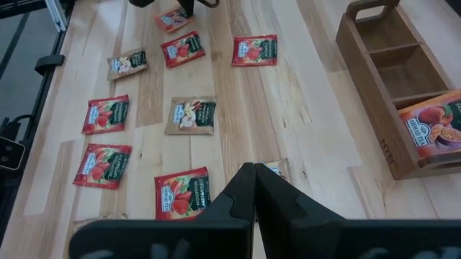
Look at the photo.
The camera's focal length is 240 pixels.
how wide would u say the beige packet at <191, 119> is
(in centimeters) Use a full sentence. The true width of the beige packet at <191, 119> is 7.0 cm.
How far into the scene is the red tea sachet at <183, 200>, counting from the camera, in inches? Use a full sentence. The z-distance from the camera to the red tea sachet at <183, 200> is 11.8 in.
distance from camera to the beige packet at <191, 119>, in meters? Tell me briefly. The beige packet at <191, 119> sits 0.354 m from the camera.
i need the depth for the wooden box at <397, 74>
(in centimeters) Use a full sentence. The camera is separated from the wooden box at <397, 74> by 32.8 cm.
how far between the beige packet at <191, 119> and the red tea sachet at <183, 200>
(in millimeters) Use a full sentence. The distance from the beige packet at <191, 119> to the red tea sachet at <183, 200> is 120 mm.
